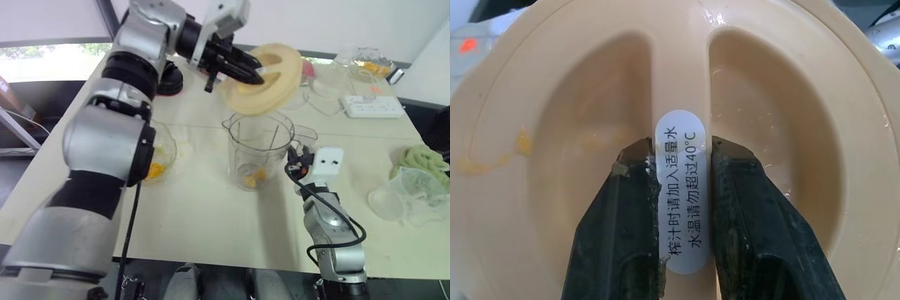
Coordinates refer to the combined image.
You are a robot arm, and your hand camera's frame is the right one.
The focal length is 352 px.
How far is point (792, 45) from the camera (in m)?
0.104
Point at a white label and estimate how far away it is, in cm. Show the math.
Location: (678, 173)
Opposite edges: (680, 109), (685, 273)
Size in the image = √((685 − 680)² + (273 − 109)²) = 164 px
Real size ≈ 4.0 cm
Depth = focal length × real size ÷ size in the image = 352 × 4.0 ÷ 164 = 8.6 cm
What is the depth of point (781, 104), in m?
0.110
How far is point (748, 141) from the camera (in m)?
0.114
